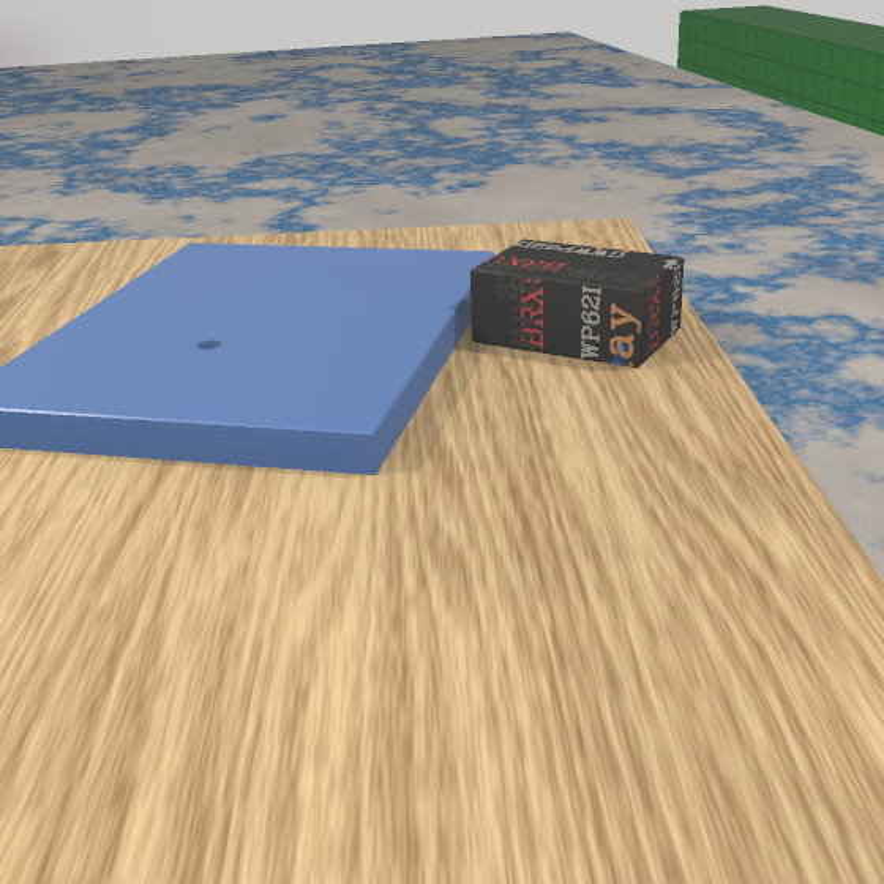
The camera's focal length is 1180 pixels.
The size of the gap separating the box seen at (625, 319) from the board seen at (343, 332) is 0.2 in.
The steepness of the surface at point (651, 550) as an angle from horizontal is 0°.
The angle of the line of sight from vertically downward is 65°.
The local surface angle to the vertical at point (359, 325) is 90°.
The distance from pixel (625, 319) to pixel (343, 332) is 3.3 in.
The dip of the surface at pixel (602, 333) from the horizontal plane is 90°.
